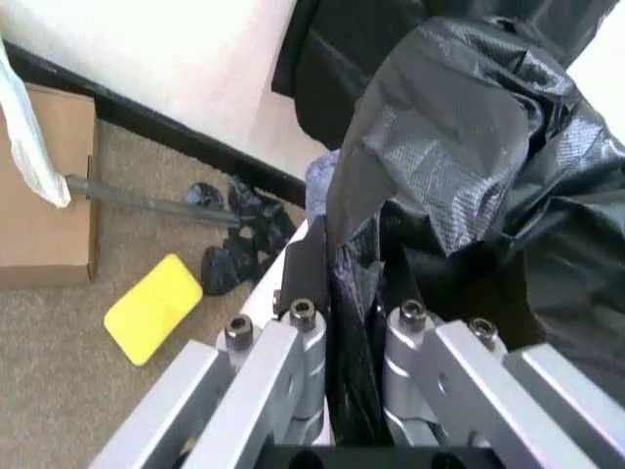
What's the depth of the surface at 95,54 in this frame? A rough figure will do. Reply in plain English. Roughly 42cm from the viewpoint.
How far is the surface at 114,193 from where the picture was taken? A rough figure will do. Reply in plain English. Looks like 42cm.
The surface at 290,135 is how far from the camera? A rough figure will do. Reply in plain English. Maybe 51cm.
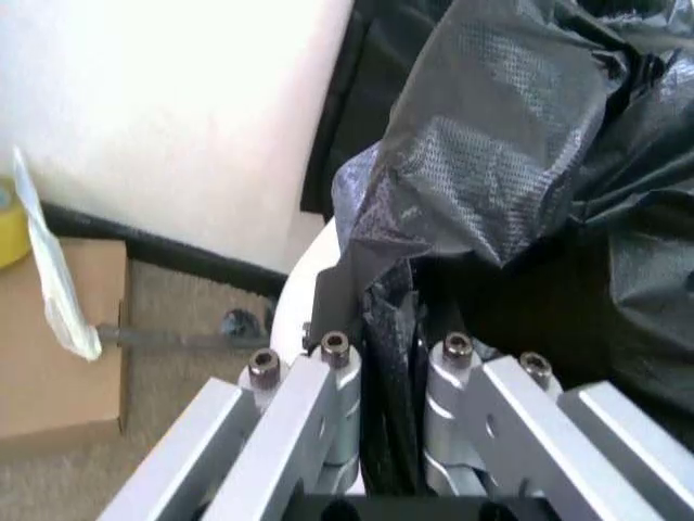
What's the depth of the surface at 42,175 in this frame? A rough figure will do. Reply in plain English. Roughly 44cm from the viewpoint.
How far is the surface at 271,437 from where the picture was taken? A rough figure will do. Reply in plain English. Looks like 6cm.
The surface at 221,27 is how far from the camera? A rough figure will do. Reply in plain English. Maybe 34cm.
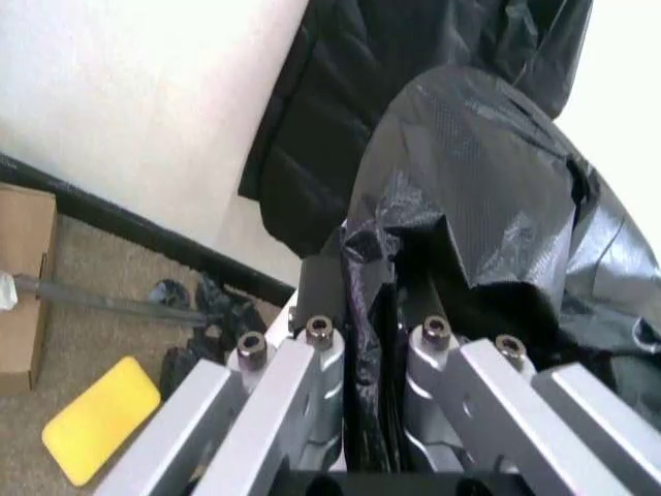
What's the depth of the bag @ 476,195 in this frame? A rough figure will do. Reply in plain English. Roughly 12cm from the viewpoint.
How far is the surface at 285,61 from where the picture was taken? A rough figure will do. Reply in plain English. Looks like 35cm.
The surface at 225,67 is how far from the camera? A rough figure will do. Reply in plain English. Maybe 38cm.
